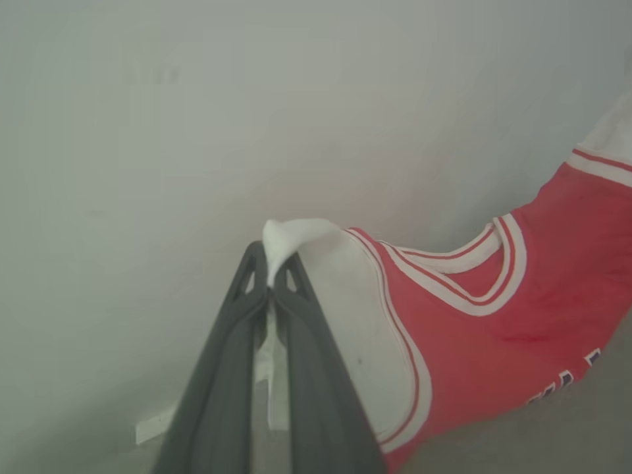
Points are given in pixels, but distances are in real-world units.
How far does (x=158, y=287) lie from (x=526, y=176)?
53.3 cm

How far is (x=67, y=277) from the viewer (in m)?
0.315

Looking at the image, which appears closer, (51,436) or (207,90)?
(207,90)

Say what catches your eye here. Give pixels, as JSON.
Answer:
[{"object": "bright red jersey shirt", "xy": [524, 297]}]

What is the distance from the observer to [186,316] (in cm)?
40.2

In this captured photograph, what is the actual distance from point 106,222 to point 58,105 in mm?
114

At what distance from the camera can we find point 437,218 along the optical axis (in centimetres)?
47.1

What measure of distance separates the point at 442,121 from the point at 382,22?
13.8 cm

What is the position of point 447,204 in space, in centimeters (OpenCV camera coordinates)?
(18.1, -4.6, 46.3)

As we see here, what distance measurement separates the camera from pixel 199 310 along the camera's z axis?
40.3cm

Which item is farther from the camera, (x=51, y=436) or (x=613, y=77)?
(x=613, y=77)

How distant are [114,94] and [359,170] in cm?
25.7

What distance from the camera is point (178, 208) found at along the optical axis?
0.321 meters

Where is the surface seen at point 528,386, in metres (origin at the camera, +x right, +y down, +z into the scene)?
(0.187, 0.133, 0.299)

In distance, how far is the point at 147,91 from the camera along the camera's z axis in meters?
0.256

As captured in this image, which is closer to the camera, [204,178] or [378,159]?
[204,178]

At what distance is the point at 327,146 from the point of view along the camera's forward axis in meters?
0.347

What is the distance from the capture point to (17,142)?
23.7 centimetres
